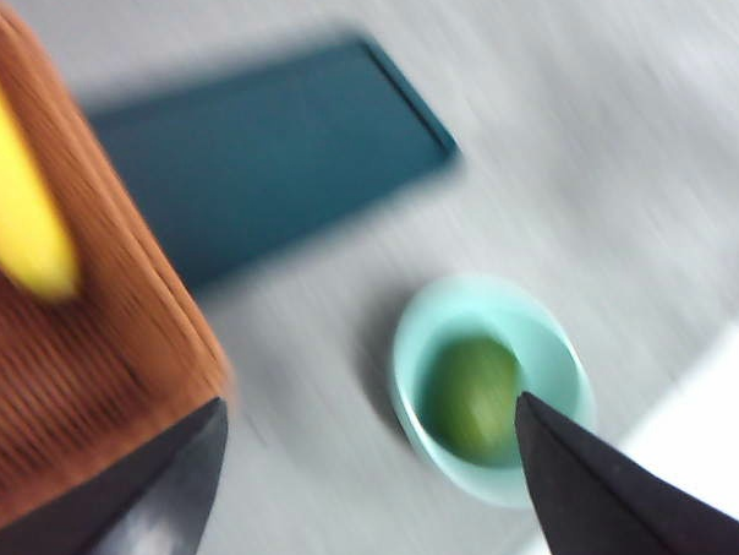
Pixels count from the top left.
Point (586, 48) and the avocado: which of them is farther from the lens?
point (586, 48)
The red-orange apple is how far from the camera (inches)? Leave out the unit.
not visible
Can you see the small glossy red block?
no
